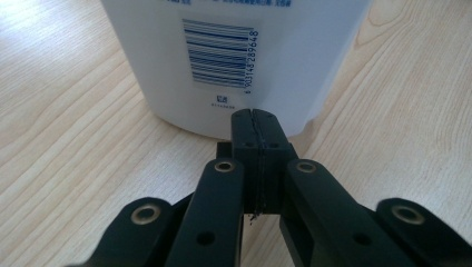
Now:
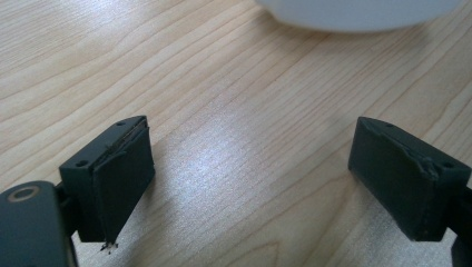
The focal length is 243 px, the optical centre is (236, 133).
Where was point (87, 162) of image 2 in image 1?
on the gripper
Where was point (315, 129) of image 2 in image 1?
hidden
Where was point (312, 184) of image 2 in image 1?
hidden
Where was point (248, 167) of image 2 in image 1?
hidden
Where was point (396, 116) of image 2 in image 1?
hidden
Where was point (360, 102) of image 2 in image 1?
hidden
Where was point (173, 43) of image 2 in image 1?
[85, 115]
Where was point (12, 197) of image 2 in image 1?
on the gripper
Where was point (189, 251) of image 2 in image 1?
out of view
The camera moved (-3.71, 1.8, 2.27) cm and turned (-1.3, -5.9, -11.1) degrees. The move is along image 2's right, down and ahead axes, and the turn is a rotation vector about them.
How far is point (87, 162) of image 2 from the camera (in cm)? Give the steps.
In image 1: it moves with the camera, so can't triangulate
Depth by eye ≈ 6.2 cm
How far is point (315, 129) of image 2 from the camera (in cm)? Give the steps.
In image 1: hidden, so can't triangulate
Depth by eye ≈ 11.0 cm
